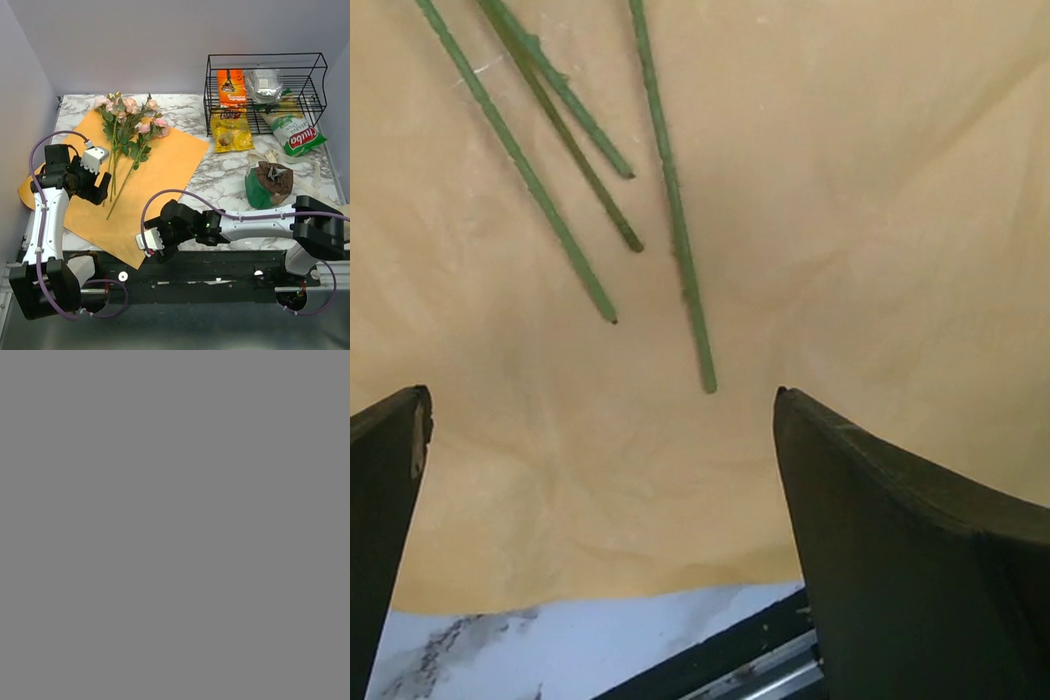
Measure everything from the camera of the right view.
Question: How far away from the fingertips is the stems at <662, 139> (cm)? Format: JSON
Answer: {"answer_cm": 13.5}

